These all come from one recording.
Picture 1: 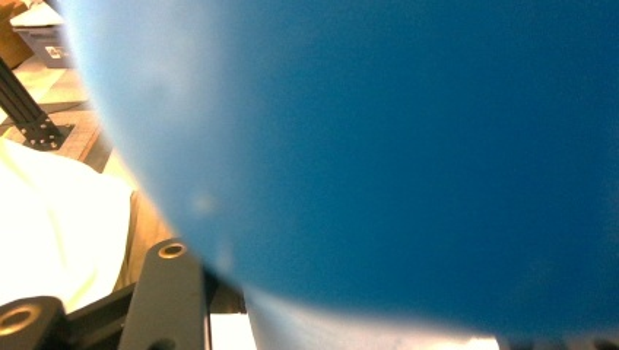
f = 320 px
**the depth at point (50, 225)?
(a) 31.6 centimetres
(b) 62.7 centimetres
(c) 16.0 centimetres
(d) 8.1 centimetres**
a

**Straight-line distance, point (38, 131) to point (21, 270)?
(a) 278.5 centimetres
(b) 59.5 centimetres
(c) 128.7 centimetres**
c

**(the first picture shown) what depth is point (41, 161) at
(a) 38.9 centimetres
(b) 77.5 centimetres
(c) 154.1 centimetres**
a

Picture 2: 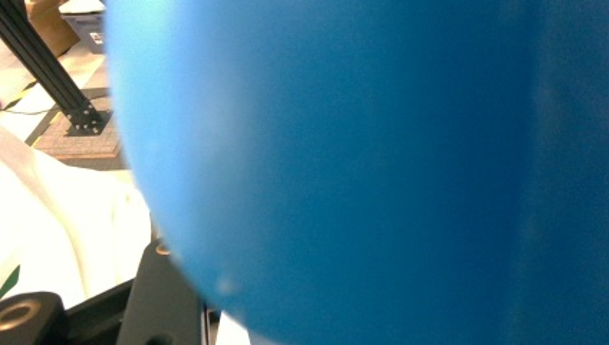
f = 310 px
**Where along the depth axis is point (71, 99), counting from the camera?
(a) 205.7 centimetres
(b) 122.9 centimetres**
b

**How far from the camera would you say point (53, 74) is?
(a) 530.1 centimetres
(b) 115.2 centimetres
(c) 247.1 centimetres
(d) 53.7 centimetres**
b

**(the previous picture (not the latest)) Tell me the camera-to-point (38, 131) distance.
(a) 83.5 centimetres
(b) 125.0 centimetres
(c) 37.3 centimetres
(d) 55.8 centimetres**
b

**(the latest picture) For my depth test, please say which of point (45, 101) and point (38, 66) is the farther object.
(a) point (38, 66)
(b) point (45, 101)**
b

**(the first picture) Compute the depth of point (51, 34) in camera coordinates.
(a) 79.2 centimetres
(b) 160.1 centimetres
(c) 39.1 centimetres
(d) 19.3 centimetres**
b

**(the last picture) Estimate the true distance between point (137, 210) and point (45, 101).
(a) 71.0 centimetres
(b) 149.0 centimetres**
b

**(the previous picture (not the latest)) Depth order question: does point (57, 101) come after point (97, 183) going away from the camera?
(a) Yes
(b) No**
a

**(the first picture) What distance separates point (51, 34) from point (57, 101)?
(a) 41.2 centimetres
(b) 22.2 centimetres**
a

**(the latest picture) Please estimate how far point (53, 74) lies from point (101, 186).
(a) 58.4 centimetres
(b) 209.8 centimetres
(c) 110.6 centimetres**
c

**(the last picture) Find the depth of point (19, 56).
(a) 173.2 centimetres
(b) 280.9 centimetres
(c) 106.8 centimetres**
c

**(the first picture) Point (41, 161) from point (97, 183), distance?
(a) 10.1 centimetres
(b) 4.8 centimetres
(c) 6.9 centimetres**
c

